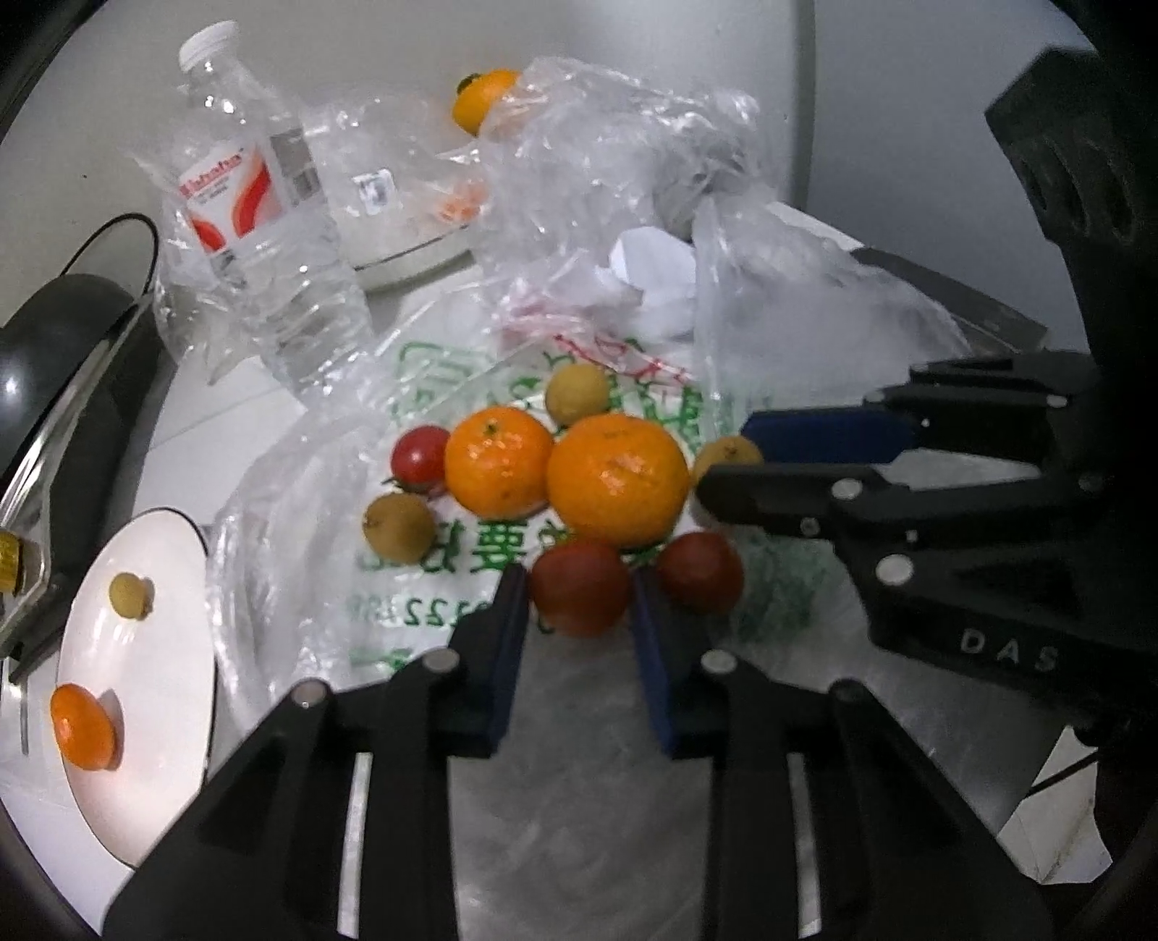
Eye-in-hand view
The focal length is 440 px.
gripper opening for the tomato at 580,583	1.0 inches.
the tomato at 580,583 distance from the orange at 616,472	1.3 inches.
